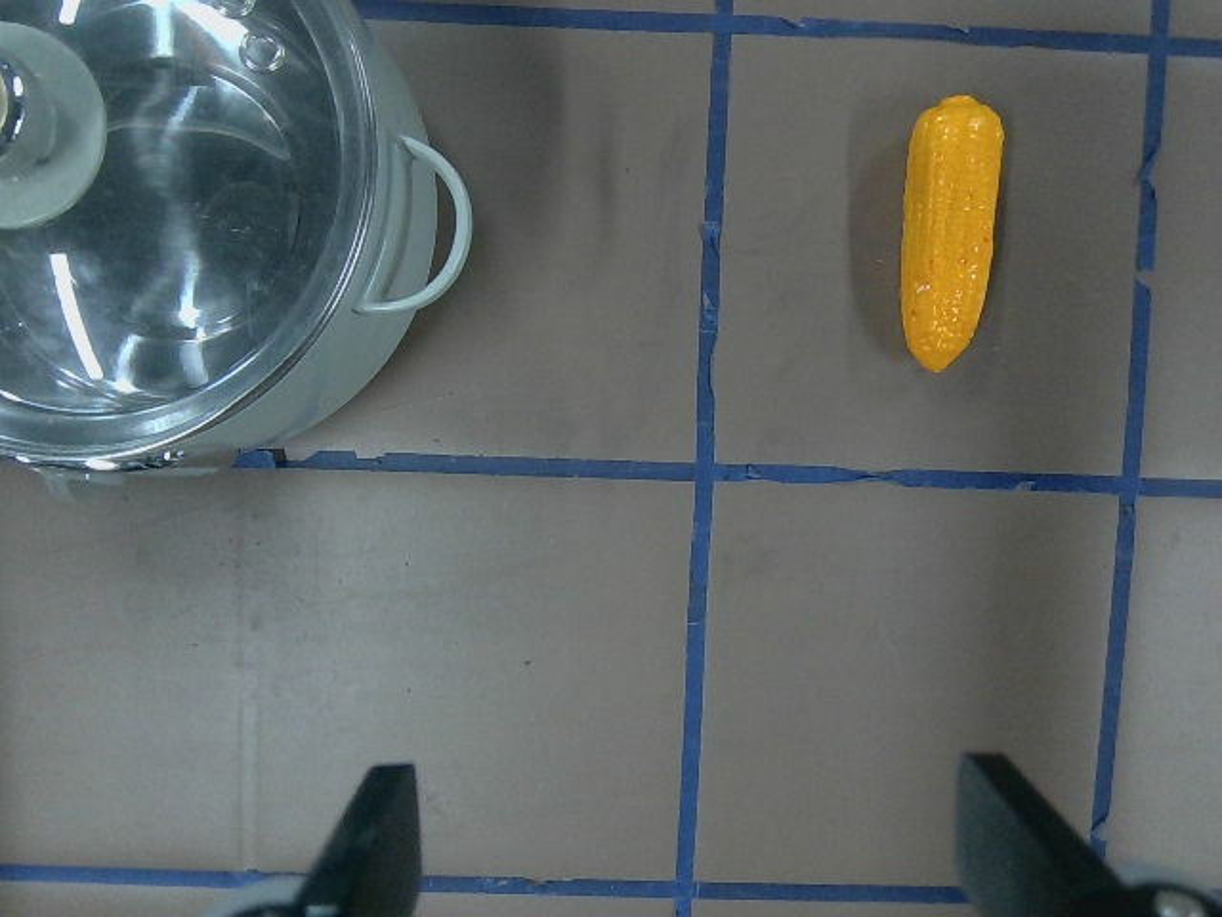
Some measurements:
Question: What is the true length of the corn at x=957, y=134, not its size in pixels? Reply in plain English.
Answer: The overall length of the corn at x=957, y=134 works out to 138 mm.

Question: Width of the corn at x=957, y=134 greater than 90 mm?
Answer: No

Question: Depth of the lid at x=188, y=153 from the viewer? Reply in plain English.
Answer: The lid at x=188, y=153 sits 388 mm from the camera.

